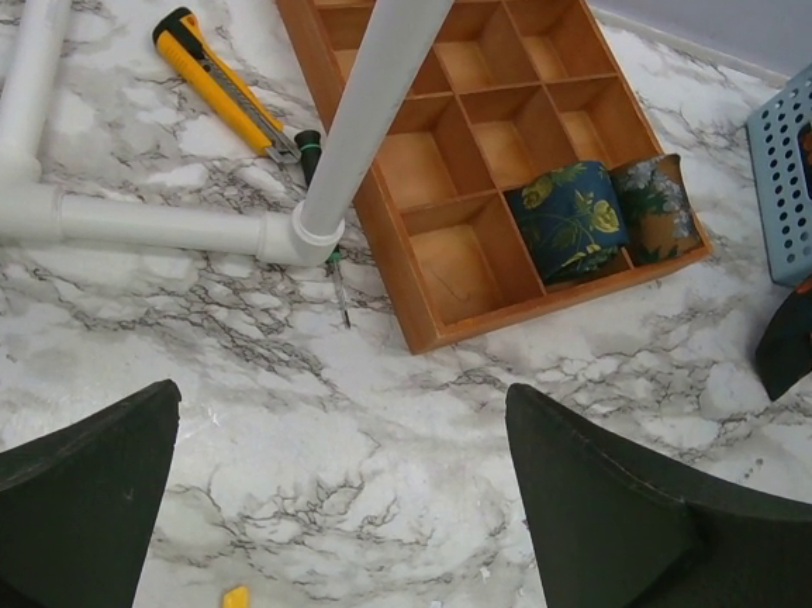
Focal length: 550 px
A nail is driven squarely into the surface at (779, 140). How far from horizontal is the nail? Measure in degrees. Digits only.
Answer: 9
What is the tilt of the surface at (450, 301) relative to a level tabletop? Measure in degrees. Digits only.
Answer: 2
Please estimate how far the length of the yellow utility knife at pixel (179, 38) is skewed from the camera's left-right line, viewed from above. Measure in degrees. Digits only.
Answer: 47
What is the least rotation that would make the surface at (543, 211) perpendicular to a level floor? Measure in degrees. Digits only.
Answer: 26
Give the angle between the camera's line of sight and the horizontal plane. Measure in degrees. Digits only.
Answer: 62
